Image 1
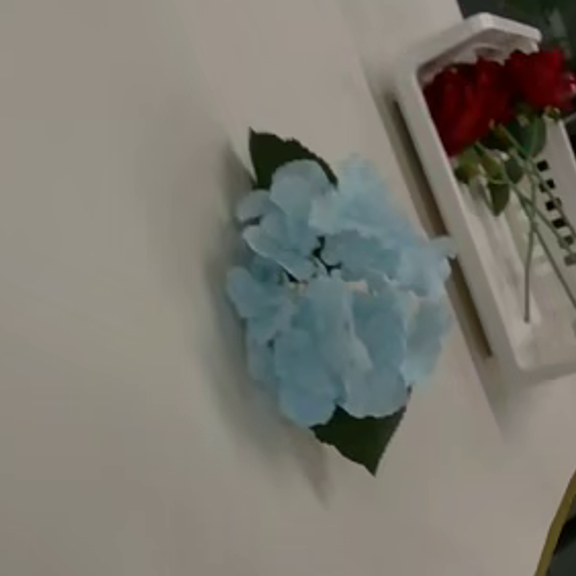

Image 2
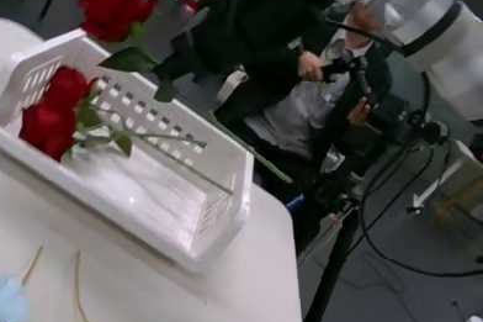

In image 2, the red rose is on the left.
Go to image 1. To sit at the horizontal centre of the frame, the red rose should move left.
